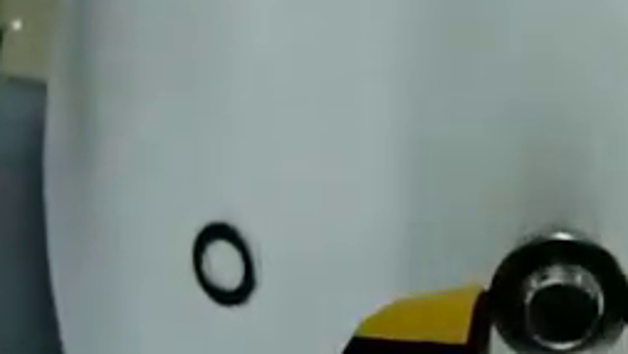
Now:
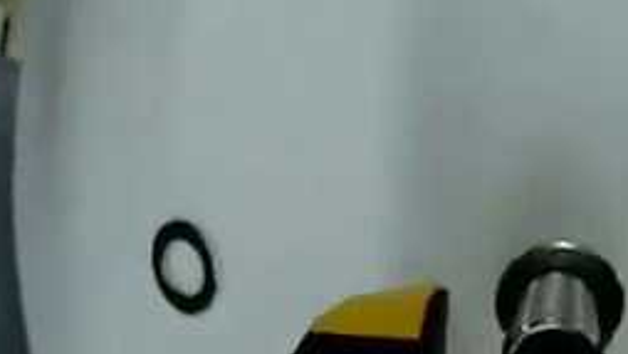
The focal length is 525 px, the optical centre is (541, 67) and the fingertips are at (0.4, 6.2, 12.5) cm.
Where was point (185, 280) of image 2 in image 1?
[224, 276]
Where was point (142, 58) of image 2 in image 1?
[175, 75]
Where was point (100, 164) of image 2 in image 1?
[134, 173]
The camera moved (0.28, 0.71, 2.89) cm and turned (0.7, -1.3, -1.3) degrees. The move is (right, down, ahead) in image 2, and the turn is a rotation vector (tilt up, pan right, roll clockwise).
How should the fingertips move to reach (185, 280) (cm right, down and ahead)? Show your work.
Same point in image 1: (224, 276)
Lens distortion: too large to triangulate
Depth by eye ≈ 15.1 cm
Right of the camera ≈ -13.3 cm
Down from the camera ≈ 8.0 cm
From the fingertips = (right, down, depth) - fingertips = (-13.3, 8.0, 15.1) - (0.4, 6.2, 12.5) = (-13.7, 1.8, 2.6) cm
If I closed now, would that point be between the fingertips? no
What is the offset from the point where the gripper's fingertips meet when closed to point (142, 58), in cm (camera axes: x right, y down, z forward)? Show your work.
Same point in image 1: (175, 75)
Lens distortion: too large to triangulate
Depth by eye ≈ 17.2 cm
Right of the camera ≈ -16.6 cm
Down from the camera ≈ -0.4 cm
From the fingertips = (right, down, depth) - fingertips = (-16.6, -0.4, 17.2) - (0.4, 6.2, 12.5) = (-17.0, -6.6, 4.7) cm
If I closed now, would that point be between the fingertips? no
